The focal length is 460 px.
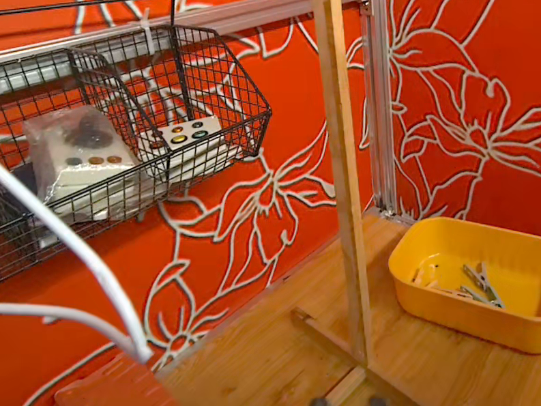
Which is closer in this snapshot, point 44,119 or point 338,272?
point 44,119

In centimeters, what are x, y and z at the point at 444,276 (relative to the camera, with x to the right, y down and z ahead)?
(26.9, 10.5, 67.7)

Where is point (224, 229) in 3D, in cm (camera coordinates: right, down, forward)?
(-6.0, 3.4, 69.9)

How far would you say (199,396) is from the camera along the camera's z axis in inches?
23.80

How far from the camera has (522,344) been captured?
0.532 metres

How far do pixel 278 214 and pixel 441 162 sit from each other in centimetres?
31.7

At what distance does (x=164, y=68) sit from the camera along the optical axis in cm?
55.7

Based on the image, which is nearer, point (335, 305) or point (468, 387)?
point (468, 387)

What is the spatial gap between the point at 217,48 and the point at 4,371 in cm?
40.9

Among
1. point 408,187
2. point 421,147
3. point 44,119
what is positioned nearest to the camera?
point 44,119

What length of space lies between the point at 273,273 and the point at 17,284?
360 millimetres

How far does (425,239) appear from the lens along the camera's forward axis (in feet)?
2.300

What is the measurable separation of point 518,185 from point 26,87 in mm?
681

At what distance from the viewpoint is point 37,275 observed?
55.3 centimetres

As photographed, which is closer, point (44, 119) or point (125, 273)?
point (44, 119)

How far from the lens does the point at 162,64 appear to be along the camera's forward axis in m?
0.554

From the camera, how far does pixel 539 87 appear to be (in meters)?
0.613

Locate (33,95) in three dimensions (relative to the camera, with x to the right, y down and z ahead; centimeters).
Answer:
(-21.8, -9.8, 47.7)

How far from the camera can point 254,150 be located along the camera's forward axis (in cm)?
50.9

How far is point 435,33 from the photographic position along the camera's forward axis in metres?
0.714

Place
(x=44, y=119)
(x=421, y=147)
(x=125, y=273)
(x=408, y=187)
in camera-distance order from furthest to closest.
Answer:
(x=408, y=187)
(x=421, y=147)
(x=125, y=273)
(x=44, y=119)

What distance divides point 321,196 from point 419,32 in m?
0.319

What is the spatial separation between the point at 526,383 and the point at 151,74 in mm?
552
